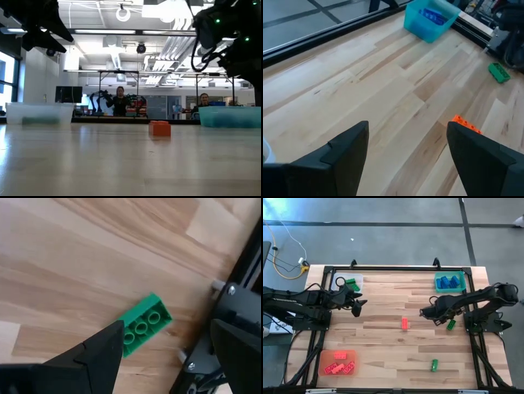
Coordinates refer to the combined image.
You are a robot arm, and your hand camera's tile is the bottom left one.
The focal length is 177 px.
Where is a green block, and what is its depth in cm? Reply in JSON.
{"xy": [144, 331], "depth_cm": 18.8}
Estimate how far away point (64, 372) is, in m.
0.049
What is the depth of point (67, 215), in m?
0.140
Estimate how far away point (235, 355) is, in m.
0.079
